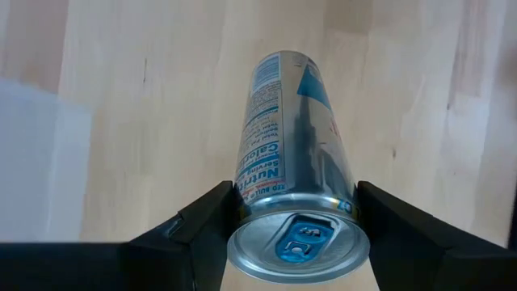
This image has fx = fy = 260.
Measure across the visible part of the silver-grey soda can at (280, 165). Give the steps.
Actual size ~ 4.4 cm
Endpoints: (238, 161), (350, 174)
Size in the image = sqrt((350 - 238)**2 + (174 - 161)**2) = 113 px
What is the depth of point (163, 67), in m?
0.24
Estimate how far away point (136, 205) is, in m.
0.24
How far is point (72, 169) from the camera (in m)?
0.23
